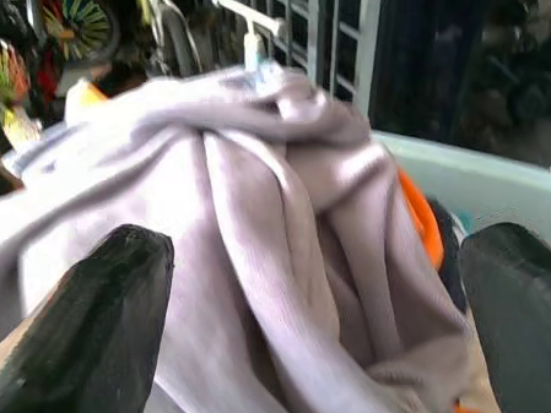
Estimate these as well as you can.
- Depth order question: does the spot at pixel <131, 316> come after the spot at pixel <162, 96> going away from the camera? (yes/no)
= no
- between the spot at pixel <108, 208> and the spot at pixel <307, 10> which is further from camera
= spot at pixel <307, 10>
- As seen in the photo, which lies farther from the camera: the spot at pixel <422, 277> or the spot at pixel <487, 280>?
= spot at pixel <422, 277>
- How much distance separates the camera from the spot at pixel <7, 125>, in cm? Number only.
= 130.0
